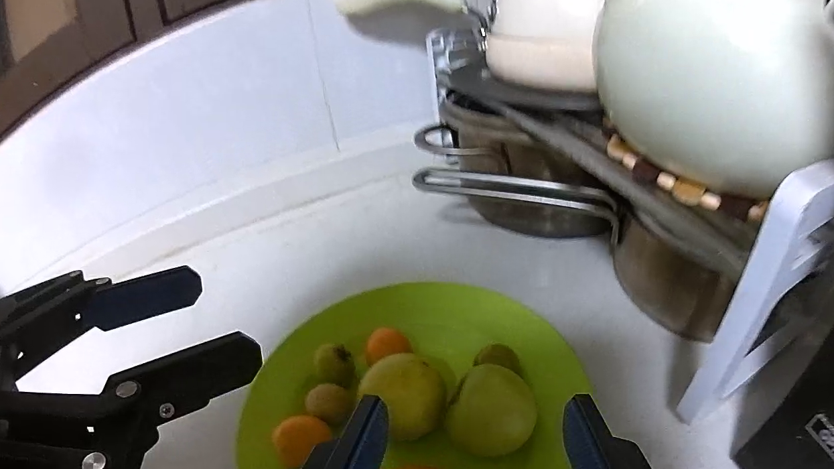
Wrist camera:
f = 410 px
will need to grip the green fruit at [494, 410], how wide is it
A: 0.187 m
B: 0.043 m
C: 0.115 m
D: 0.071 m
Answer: B: 0.043 m
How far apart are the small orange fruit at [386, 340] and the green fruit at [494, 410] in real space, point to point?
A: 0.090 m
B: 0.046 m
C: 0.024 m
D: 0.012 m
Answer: A: 0.090 m
